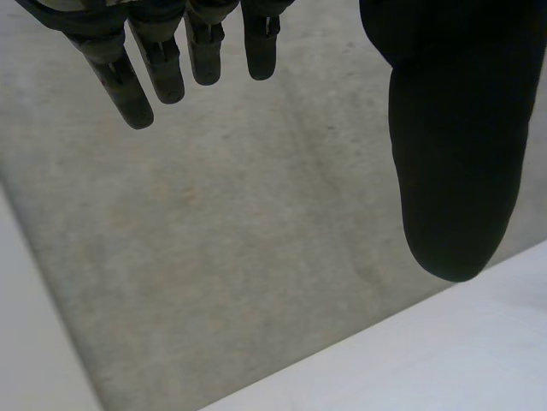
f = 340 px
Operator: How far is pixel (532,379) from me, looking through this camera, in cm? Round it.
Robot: Close to 43 centimeters.
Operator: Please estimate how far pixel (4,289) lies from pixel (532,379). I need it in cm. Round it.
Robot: Somewhere around 81 centimeters.
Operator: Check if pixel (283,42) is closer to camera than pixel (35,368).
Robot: nope
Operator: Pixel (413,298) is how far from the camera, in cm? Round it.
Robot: Approximately 73 centimeters.
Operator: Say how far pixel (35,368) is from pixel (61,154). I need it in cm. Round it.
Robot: Best guess: 38 centimeters.
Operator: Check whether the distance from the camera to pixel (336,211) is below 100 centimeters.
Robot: yep
